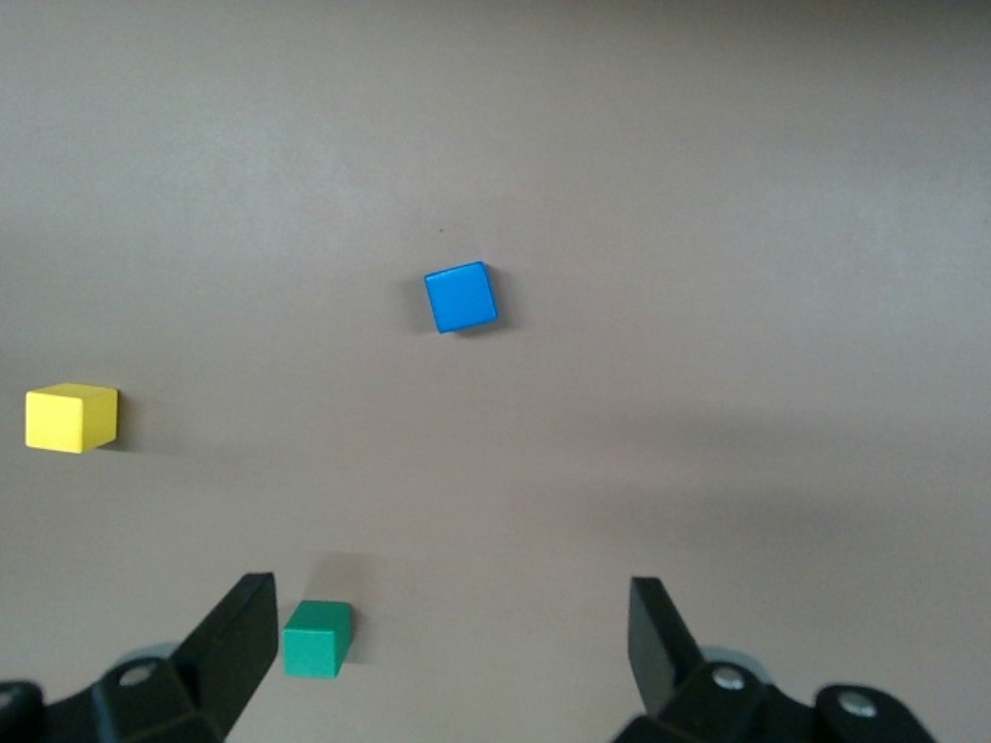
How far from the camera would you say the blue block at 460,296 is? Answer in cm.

48.9

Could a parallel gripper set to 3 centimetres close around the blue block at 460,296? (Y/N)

N

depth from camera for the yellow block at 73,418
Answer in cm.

51.0

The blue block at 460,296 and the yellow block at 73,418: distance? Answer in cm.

35.0

